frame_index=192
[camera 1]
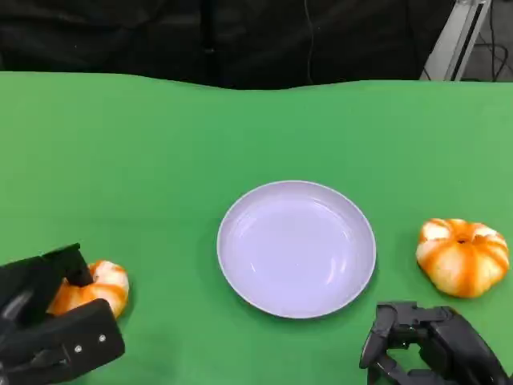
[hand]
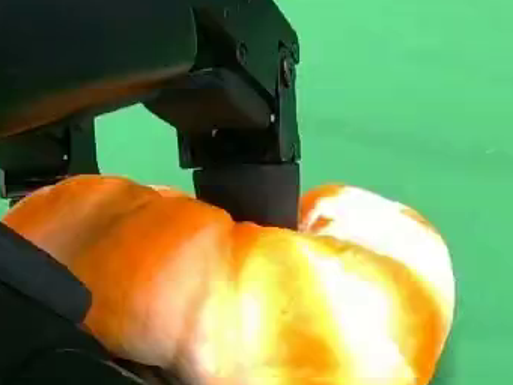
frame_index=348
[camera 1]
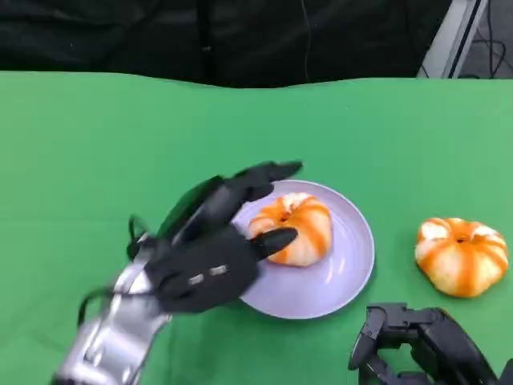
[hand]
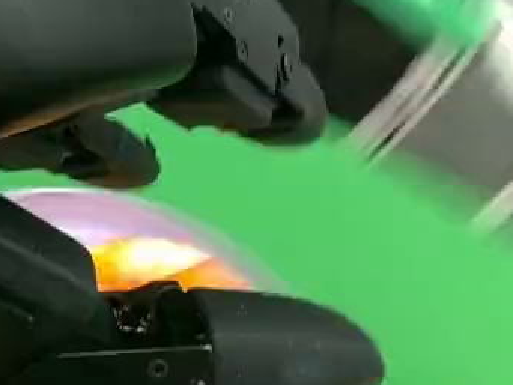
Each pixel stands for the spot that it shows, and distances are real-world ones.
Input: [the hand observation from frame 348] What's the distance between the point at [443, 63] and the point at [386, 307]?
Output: about 64.1 centimetres
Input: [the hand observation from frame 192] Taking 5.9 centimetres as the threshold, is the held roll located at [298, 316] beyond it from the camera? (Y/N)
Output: Y
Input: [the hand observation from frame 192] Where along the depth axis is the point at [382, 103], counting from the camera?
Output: about 27.8 centimetres
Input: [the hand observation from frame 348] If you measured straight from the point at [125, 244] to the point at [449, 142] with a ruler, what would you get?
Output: about 92.6 centimetres
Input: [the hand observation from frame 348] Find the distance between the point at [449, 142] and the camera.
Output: about 110.5 centimetres
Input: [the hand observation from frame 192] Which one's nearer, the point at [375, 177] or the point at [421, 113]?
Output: the point at [375, 177]
